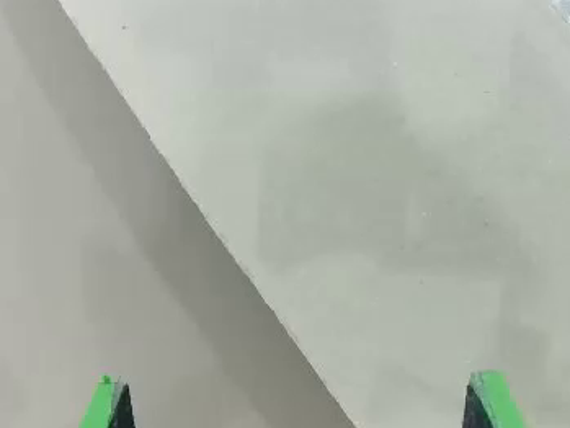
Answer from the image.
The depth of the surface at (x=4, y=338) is 25.9 cm.
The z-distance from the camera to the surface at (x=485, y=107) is 15.3 cm.
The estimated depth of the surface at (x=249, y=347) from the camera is 24.4 cm.
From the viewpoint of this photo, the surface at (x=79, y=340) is 25.3 cm away.
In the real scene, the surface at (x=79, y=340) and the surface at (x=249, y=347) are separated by 7.9 cm, point to point.
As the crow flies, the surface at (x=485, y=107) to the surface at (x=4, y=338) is 23.4 cm.
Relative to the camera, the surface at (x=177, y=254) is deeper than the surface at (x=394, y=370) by 7.4 cm.
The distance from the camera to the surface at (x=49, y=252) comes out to 26.0 cm.
